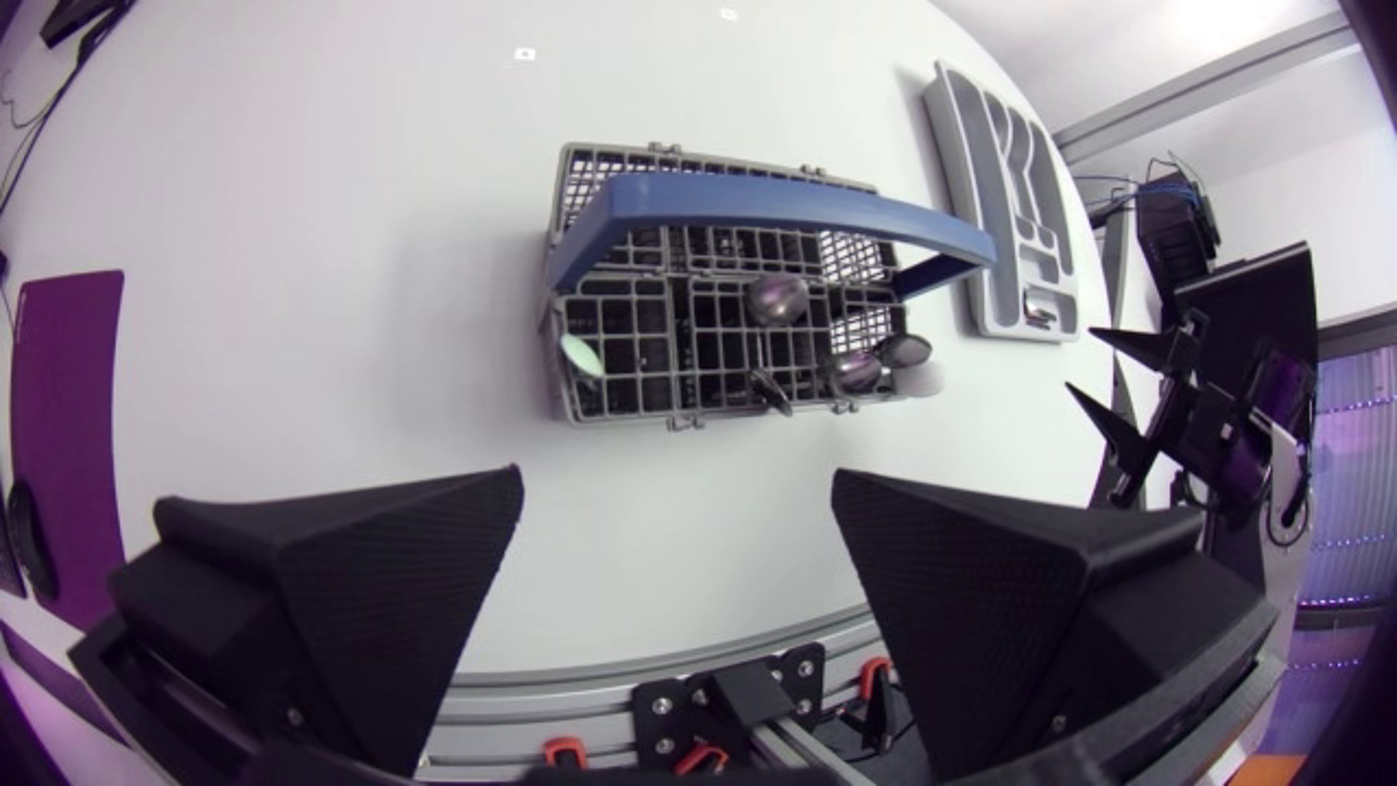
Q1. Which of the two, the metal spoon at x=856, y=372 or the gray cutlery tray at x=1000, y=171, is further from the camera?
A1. The gray cutlery tray is farther.

